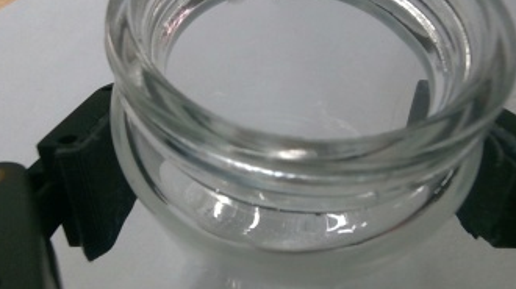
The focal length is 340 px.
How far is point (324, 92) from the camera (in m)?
0.230
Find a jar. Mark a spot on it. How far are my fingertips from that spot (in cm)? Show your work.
Where the fingertips would meet: pixel (276, 115), depth: about 10.8 cm
Jar: pixel (279, 39), depth: about 25.5 cm
Ahead = object depth - fingertip depth = 25.5 - 10.8 = 14.7 cm
Right of the fingertips: about 0.9 cm
Down from the fingertips: about -6.3 cm
Total distance = sqrt(ahead^2 + right^2 + down^2) = sqrt(14.7^2 + 0.9^2 + (-6.3)^2) = 16.0 cm
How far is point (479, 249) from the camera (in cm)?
16.9
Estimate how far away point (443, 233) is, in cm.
17.3
